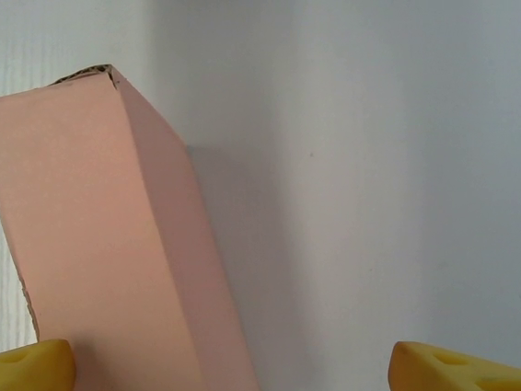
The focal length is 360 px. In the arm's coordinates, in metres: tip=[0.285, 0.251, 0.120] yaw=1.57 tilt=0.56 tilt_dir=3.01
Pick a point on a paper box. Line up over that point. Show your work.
Paper box: at (107, 229)
Spot straight below the gripper: (225, 318)
Gap right in the picture ≈ -0.034 m
Gap up in the picture ≈ 0.034 m
Picture right, in the arm's axes = (cos(yaw), sin(yaw)) = (cos(1.57), sin(1.57)) = (0.001, 1.000)
Picture up, in the arm's axes = (-sin(yaw), cos(yaw)) = (-1.000, 0.001)
Move = gap right × picture right + gap up × picture up = -0.034 × (0.001, 1.000) + 0.034 × (-1.000, 0.001) = (-0.034, -0.034) m
Goal = tip + move = (0.285, 0.251) + (-0.034, -0.034) = (0.251, 0.217) m
Distance to move = √((-0.034)² + (-0.034)²) = 0.048 m
Lined up before the move (within 0.02 m)? 0.048 ≥ 0.02, so no
